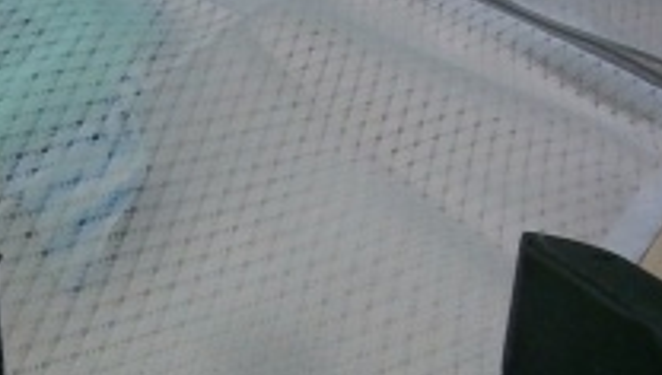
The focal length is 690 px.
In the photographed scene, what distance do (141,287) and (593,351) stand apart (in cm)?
12.8

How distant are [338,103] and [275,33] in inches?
1.62

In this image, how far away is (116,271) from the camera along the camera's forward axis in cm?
18.4

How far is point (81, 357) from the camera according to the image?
16.7 centimetres

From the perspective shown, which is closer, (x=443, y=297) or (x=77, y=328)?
(x=77, y=328)

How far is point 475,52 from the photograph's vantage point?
292mm

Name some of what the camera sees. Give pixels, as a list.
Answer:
- mesh (291, 319)

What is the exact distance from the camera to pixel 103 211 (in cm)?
19.4

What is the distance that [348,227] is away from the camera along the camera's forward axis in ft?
0.707

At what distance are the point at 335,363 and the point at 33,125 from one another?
11.2 cm

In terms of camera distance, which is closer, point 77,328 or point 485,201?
point 77,328

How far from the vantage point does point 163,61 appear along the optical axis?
0.236 m

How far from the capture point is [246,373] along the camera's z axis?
0.577 feet

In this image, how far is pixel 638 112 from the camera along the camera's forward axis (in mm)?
287

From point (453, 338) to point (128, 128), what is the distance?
0.376 feet

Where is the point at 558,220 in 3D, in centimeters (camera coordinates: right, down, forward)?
(7.1, 1.1, 23.8)

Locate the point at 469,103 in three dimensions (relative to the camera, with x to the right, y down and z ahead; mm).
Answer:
(48, -30, 267)

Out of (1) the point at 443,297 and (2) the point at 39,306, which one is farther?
(1) the point at 443,297
